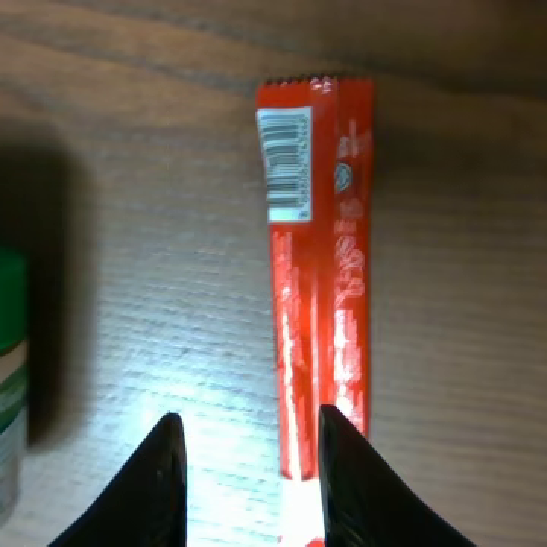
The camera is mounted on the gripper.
depth of the barcode at (281, 122) (inches)	6
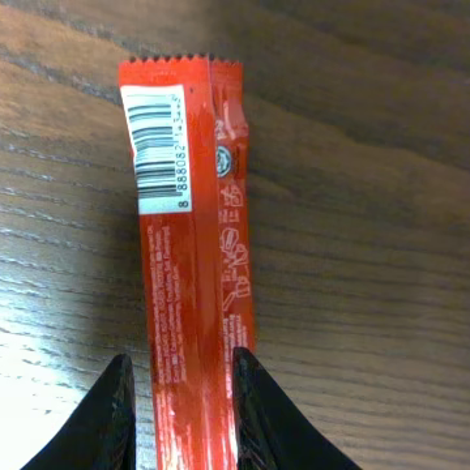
depth of the barcode at (154, 103) (inches)	4
